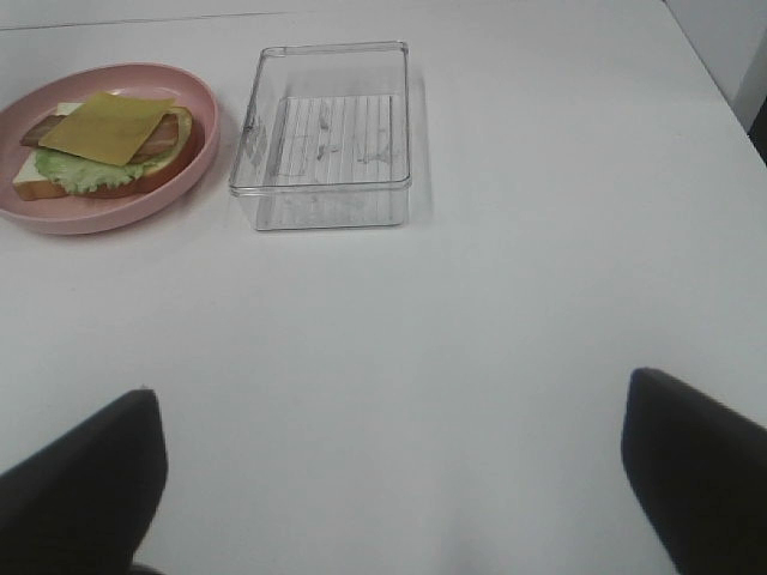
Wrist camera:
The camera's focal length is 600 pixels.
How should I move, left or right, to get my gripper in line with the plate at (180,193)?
left
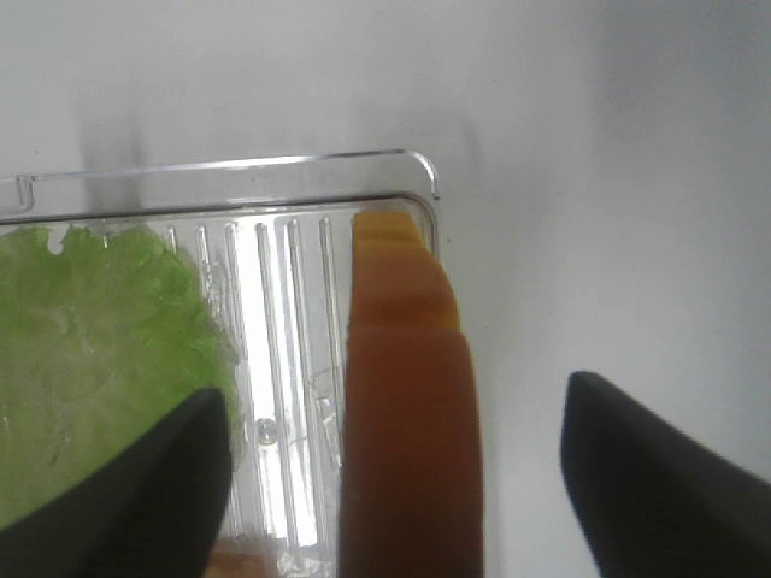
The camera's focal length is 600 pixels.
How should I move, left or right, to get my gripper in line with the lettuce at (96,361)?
left
